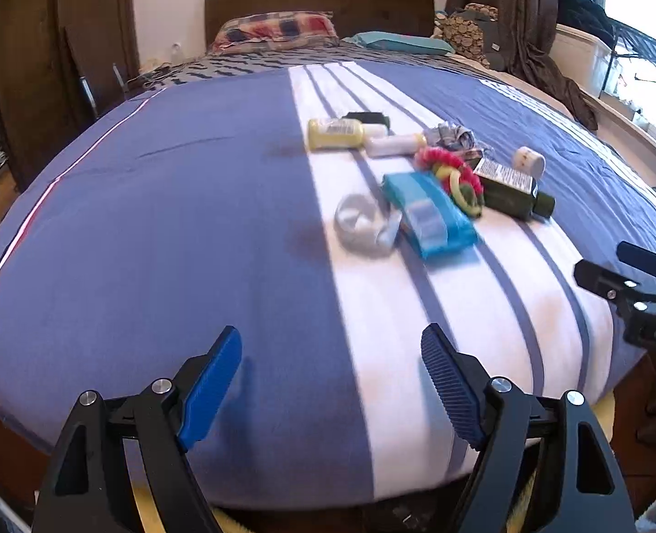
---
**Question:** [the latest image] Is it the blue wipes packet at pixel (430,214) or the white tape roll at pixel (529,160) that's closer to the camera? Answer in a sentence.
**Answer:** Between the white tape roll at pixel (529,160) and the blue wipes packet at pixel (430,214), the nearer to the camera turns out to be the blue wipes packet.

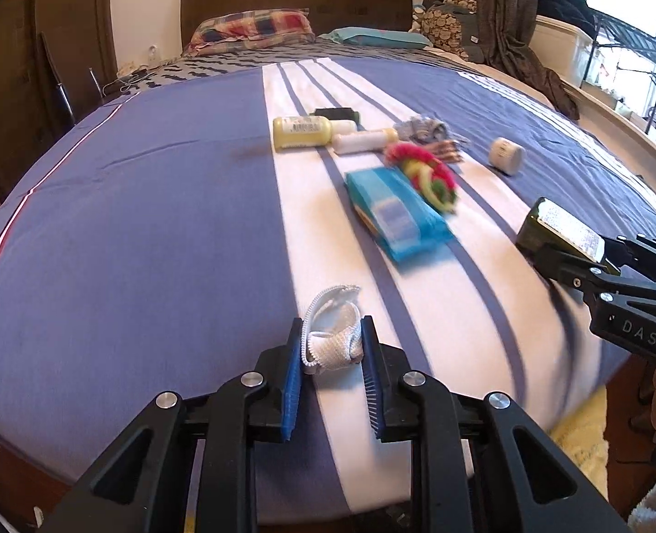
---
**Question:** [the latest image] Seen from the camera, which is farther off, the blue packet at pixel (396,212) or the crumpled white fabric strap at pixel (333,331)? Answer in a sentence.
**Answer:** Of the blue packet at pixel (396,212) and the crumpled white fabric strap at pixel (333,331), the more remote from the camera is the blue packet.

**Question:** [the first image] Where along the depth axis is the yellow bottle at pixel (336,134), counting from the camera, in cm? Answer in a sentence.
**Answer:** The yellow bottle at pixel (336,134) appears at a camera distance of 25.7 centimetres.

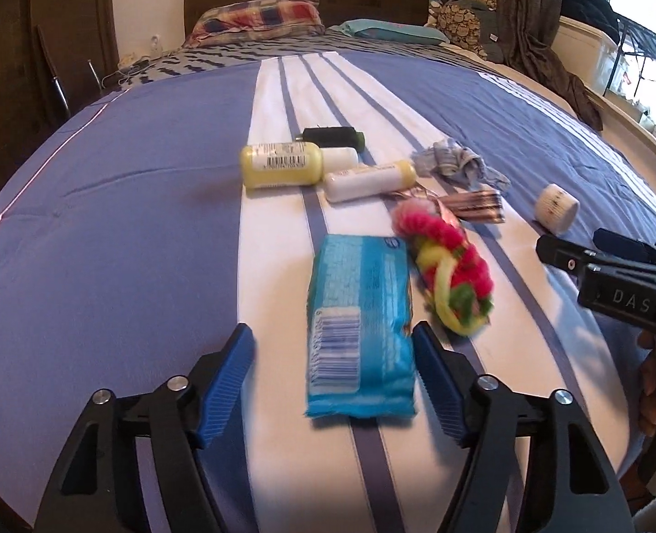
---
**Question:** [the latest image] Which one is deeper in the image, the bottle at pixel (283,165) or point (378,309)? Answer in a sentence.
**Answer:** Of point (378,309) and the bottle at pixel (283,165), the one with the larger depth is the bottle at pixel (283,165).

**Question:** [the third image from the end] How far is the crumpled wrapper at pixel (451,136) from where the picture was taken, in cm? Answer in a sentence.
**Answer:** Along the camera's viewing axis, the crumpled wrapper at pixel (451,136) is 26.9 centimetres out.

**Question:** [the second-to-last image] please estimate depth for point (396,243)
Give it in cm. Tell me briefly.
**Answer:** The depth at point (396,243) is 15.3 centimetres.

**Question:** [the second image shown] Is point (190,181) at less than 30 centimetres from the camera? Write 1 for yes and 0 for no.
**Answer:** 1

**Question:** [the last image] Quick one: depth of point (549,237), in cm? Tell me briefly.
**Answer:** Point (549,237) lies at roughly 13.3 centimetres from the camera.

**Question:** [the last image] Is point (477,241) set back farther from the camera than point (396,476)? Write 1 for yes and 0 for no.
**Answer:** 1

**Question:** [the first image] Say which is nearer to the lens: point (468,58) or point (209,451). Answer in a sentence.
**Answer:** Between point (468,58) and point (209,451), the lens is nearest to point (209,451).

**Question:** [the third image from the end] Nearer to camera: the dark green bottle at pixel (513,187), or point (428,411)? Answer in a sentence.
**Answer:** Out of the dark green bottle at pixel (513,187) and point (428,411), closest to the camera is point (428,411).

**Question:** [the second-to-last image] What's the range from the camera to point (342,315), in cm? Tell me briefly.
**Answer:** The z-distance from the camera to point (342,315) is 12.8 centimetres.

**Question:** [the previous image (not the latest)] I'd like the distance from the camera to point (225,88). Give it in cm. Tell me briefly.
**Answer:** Along the camera's viewing axis, point (225,88) is 47.0 centimetres out.

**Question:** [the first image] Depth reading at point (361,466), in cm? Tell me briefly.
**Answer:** Along the camera's viewing axis, point (361,466) is 10.3 centimetres out.

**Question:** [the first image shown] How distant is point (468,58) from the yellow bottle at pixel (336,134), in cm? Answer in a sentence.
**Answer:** The distance separating the yellow bottle at pixel (336,134) and point (468,58) is roughly 166.1 centimetres.

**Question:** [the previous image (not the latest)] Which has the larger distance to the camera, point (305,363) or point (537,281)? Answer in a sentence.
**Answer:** Of point (305,363) and point (537,281), the more remote from the camera is point (537,281).

